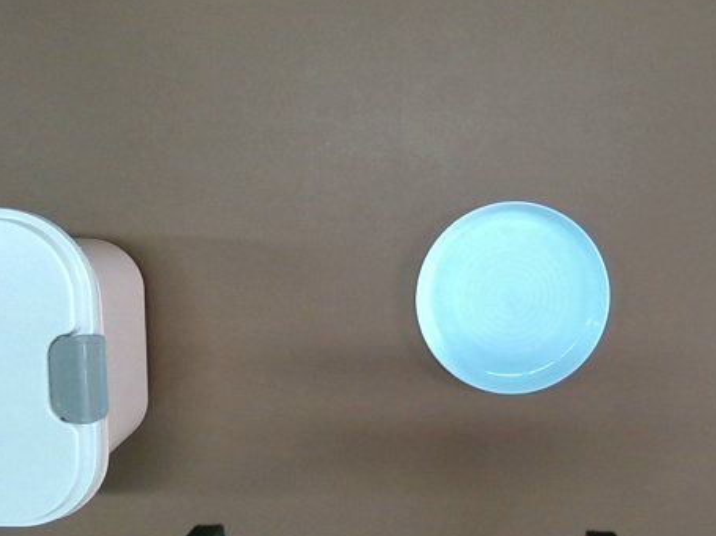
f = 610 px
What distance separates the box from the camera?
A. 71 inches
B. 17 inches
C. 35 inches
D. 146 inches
B.

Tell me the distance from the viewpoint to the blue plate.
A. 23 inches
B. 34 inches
A.

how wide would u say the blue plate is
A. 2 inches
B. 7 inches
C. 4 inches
B.

